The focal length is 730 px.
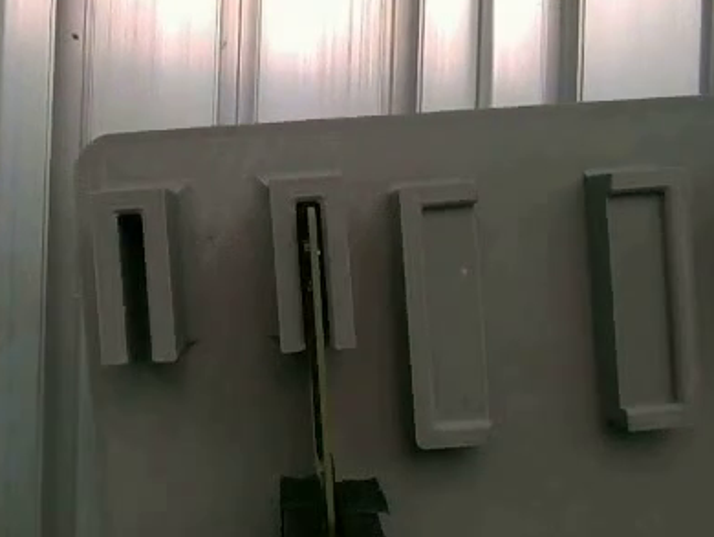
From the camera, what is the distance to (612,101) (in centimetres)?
17.5

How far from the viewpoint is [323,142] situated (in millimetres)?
167

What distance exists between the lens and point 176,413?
0.164m

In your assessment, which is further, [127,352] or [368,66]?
[368,66]

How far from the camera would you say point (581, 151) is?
0.172 m

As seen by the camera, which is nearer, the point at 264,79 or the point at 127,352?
the point at 127,352

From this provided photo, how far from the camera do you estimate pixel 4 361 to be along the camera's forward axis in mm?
168

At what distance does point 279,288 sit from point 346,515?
0.047 metres

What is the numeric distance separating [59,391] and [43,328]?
0.61 inches

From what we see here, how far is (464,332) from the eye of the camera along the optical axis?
16.5cm

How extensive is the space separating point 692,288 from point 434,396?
0.213 ft

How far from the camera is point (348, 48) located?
0.572 ft

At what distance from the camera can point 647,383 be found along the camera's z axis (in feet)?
0.566

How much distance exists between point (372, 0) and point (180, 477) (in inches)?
4.79

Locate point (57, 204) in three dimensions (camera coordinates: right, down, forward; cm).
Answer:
(-7.2, -1.5, 16.8)

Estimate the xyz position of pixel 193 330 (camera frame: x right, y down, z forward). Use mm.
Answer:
(-37, 14, 163)
